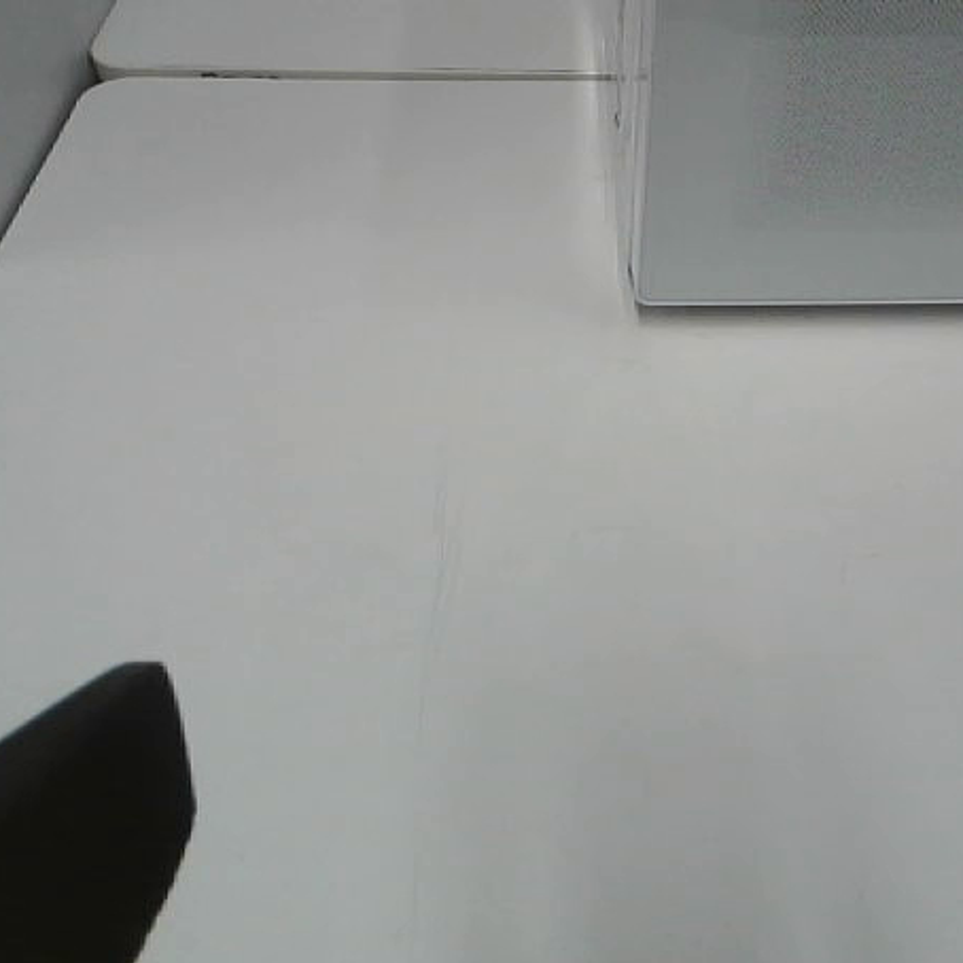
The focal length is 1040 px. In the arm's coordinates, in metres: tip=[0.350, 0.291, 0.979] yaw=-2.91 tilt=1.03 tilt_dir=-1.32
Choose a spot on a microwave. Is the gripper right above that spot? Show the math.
Microwave: pixel (957, 162)
Where the gripper would land: below the image
Offset right in the image ≈ 0.155 m
Offset up in the image ≈ 0.350 m
Image right, in the arm's axes = (cos(yaw), sin(yaw)) = (cos(-2.91), sin(-2.91)) = (-0.973, -0.230)
Image up, in the arm's axes = (-sin(yaw), cos(yaw)) = (0.230, -0.973)
Move = offset right * image right + offset up * image up = 0.155 * (-0.973, -0.230) + 0.350 * (0.230, -0.973) = (-0.070, -0.376) m
Goal = tip + move = (0.350, 0.291) + (-0.070, -0.376) = (0.280, -0.085) m
Distance to move = sqrt((-0.070)^2 + (-0.376)^2) = 0.382 m
Lined up (within 0.02 m)? 0.382 >= 0.02, so no
